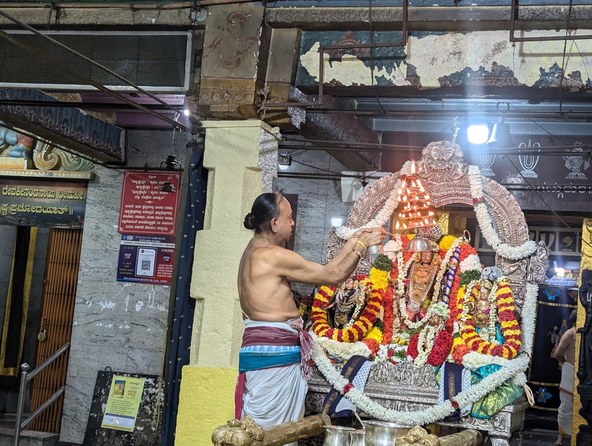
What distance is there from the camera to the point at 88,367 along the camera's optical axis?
30.5ft

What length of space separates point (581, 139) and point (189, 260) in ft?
18.4

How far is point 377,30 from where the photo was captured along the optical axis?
591 centimetres

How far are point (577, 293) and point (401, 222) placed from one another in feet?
15.3

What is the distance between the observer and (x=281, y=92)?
6.01 m

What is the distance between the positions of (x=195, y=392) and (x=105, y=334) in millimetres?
3815

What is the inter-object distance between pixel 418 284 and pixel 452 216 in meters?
3.59

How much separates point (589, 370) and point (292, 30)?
211 inches

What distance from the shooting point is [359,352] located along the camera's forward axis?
617 cm

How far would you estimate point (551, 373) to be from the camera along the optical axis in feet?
36.7

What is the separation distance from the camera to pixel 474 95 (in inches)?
235

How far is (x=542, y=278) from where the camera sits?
6.01m

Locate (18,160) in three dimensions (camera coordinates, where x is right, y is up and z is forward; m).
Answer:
(-3.99, 0.90, 9.96)

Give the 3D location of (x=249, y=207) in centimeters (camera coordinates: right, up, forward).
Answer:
(-41, 13, 615)

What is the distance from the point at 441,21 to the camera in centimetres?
565

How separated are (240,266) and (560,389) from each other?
6.86 meters

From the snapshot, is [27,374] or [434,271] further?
[27,374]

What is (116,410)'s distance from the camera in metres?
8.89

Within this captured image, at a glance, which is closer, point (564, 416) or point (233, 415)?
point (233, 415)

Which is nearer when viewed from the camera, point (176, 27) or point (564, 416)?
point (176, 27)

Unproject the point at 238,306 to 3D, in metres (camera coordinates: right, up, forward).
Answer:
(-0.50, -0.72, 5.99)
